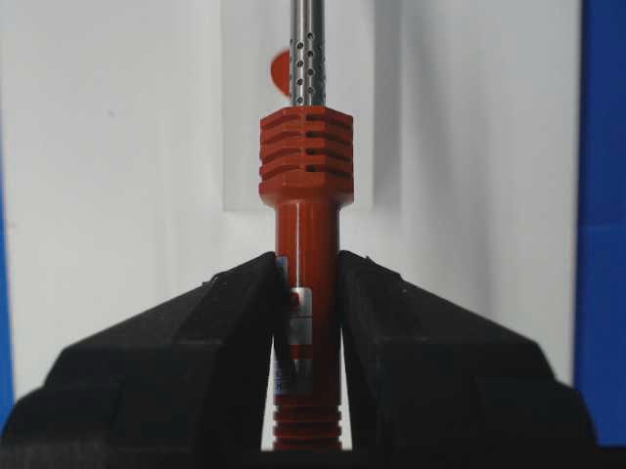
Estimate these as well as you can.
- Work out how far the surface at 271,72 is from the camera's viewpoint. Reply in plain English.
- Its depth is about 9.4 inches.
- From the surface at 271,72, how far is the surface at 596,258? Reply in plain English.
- I'd say 6.1 inches.
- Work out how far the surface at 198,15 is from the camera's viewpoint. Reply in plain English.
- Its depth is about 9.8 inches.
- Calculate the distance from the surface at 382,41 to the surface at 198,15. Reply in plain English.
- Straight line: 2.9 inches.
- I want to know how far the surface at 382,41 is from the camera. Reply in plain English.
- 10.0 inches.
